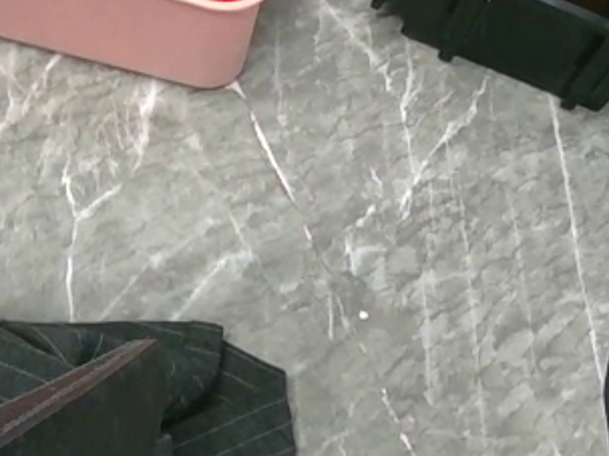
Query: Am I right that the surface at (x=83, y=442) is closer to the camera than the surface at (x=123, y=336), or not?
Result: yes
Query: how far the surface at (x=270, y=278) from the surface at (x=274, y=454)
Answer in millimeters. Roughly is fine. Digits only.
Result: 96
Query: Tell me the distance from the viewpoint to the surface at (x=591, y=35). Answer in millimeters. Roughly is fine. Digits only.
Result: 461
Query: Tell me the distance from the viewpoint to the surface at (x=214, y=268). Answer in millimeters. Roughly is fine. Digits only.
Result: 425
Query: Does the surface at (x=155, y=386) or the surface at (x=270, y=278) sit farther from the camera?
Result: surface at (x=270, y=278)
Query: Along the viewing direction, how far away is the surface at (x=274, y=454) (millimeters)? Roughly is fine. Digits only.
Result: 377
